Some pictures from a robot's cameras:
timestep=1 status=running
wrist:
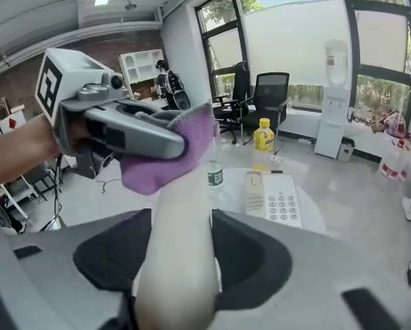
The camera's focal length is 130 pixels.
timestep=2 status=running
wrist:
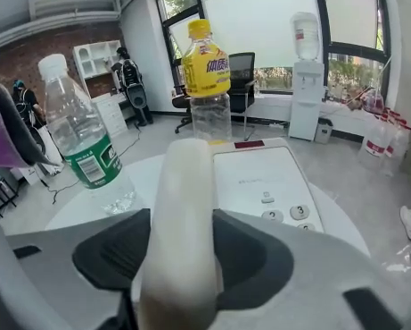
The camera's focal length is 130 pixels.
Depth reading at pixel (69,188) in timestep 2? Close to 110 centimeters.
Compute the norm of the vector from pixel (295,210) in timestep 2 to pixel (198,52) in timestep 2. About 20 centimeters.
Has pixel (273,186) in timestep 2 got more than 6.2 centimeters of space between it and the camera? Yes.
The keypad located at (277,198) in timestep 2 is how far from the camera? Looks like 13 centimeters.
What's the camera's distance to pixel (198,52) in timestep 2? Pixel (198,52) in timestep 2 sits about 13 centimeters away.
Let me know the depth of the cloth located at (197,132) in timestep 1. It's roughly 13 centimeters from the lens.
